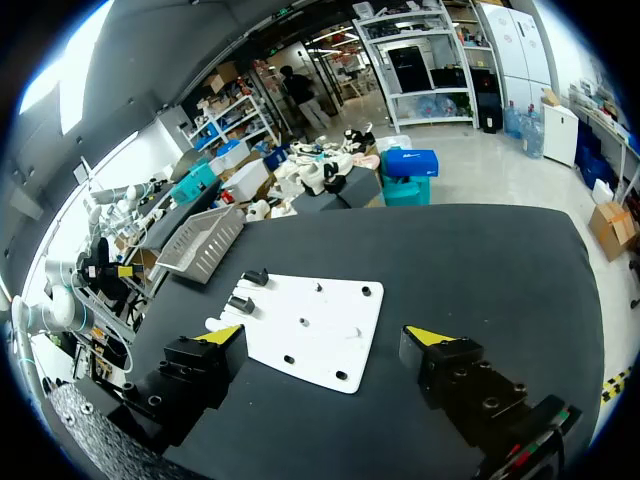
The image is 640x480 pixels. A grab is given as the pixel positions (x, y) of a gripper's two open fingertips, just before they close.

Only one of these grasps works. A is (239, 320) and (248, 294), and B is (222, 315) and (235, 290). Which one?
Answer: A

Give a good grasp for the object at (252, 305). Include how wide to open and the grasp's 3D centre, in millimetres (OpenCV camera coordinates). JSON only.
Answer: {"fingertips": [[230, 310], [264, 303]], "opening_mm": 85, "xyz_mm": [-143, 103, 356]}

